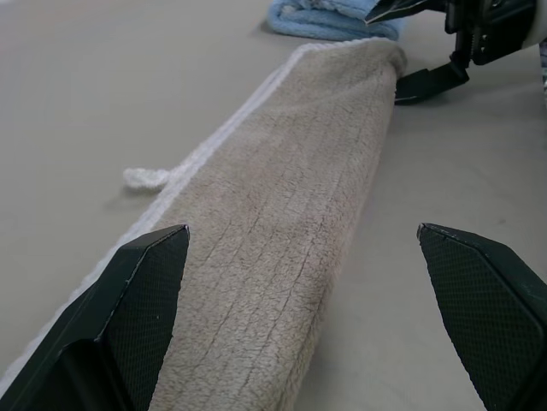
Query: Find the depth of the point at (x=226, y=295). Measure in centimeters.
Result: The camera is separated from the point at (x=226, y=295) by 13.2 cm.
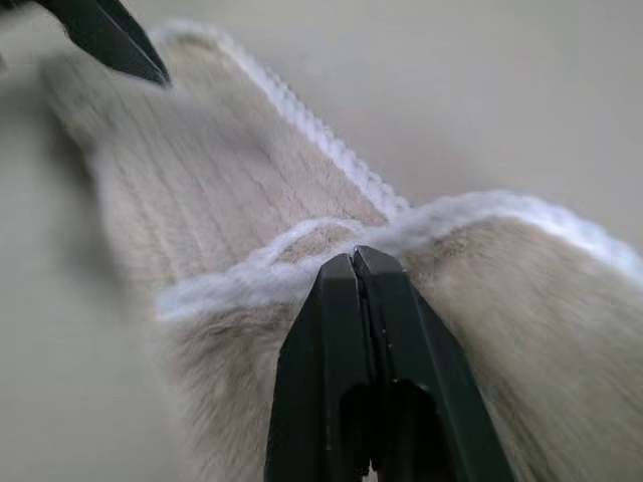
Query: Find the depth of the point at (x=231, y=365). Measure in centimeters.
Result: The camera is separated from the point at (x=231, y=365) by 8.5 cm.
